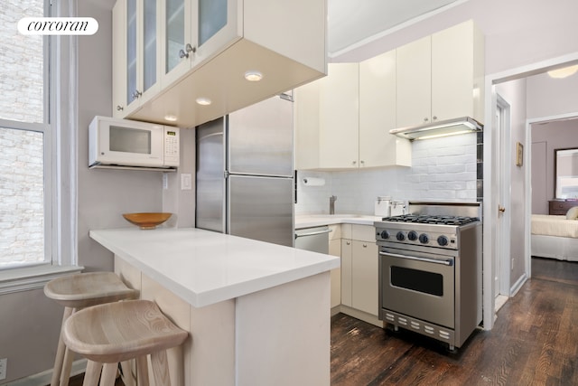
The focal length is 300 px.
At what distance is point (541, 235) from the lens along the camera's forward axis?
5223mm

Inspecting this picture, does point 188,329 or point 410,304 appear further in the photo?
point 410,304

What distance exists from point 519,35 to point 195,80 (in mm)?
2685

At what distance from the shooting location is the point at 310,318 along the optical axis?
108 cm

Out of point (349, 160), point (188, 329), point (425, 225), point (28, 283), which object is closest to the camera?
point (188, 329)

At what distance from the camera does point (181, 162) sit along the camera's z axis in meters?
2.17

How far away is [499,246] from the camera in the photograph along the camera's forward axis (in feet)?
10.7

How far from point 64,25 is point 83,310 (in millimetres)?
1910

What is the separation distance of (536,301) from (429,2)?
10.7ft

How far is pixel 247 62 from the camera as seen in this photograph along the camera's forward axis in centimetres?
115

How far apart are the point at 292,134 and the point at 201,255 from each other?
146 cm

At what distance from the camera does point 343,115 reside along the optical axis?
3158 mm

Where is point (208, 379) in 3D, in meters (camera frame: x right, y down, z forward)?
(-0.26, 0.61, 0.98)

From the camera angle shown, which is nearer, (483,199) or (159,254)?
(159,254)

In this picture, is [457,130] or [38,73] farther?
[457,130]

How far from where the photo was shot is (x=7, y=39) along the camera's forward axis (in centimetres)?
186

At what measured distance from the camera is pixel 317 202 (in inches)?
140

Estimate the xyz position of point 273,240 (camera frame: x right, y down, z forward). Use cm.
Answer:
(-12, 35, 225)

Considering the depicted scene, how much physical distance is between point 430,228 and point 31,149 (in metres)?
2.81

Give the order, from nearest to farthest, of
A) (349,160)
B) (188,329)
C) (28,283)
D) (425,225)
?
(188,329)
(28,283)
(425,225)
(349,160)

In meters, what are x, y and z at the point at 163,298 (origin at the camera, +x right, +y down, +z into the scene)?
(-0.53, 0.44, 1.26)

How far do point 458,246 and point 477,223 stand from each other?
1.72ft

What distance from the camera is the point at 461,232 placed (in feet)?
7.22
